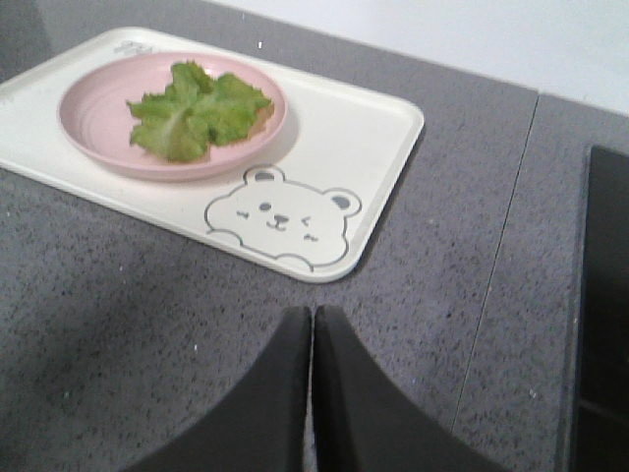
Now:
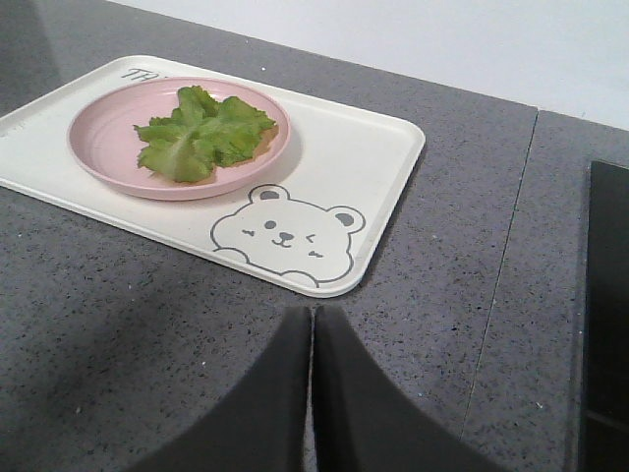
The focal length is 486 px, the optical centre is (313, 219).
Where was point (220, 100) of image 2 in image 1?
[215, 77]
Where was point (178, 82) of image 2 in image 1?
[172, 56]
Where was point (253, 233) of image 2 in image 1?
[247, 215]
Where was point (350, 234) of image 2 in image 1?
[346, 218]
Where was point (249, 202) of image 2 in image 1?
[243, 183]
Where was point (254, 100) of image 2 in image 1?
[249, 77]
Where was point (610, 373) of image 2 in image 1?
[604, 362]
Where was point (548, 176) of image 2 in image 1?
[548, 161]
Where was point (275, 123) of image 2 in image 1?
[271, 102]
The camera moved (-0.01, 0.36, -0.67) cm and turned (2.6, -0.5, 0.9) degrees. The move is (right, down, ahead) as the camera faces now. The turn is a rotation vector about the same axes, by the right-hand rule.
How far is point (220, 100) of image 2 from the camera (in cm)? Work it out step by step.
Same point in image 1: (215, 77)
Lens distortion: small
Without the rotation = (215, 77) rotated by (-2.6, 0.5, -0.9) degrees = (219, 102)
Parallax in y = 102 − 100 = 2 px, too small to triangulate
Depth by eye ≈ 52.3 cm
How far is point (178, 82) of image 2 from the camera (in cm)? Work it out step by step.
Same point in image 1: (172, 56)
Lens distortion: small
Without the rotation = (172, 56) rotated by (-2.6, 0.5, -0.9) degrees = (176, 83)
Parallax in x = 176 − 178 = -2 px, too small to triangulate
Depth by eye ≈ 52.2 cm
